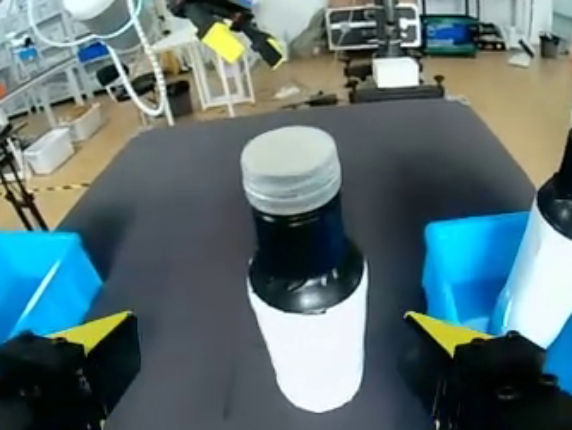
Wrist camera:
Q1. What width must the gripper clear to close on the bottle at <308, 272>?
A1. Approximately 0.059 m

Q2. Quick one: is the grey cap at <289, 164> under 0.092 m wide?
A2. Yes

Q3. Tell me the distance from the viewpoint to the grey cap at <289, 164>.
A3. Approximately 0.139 m

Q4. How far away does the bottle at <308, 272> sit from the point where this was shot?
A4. Approximately 0.160 m

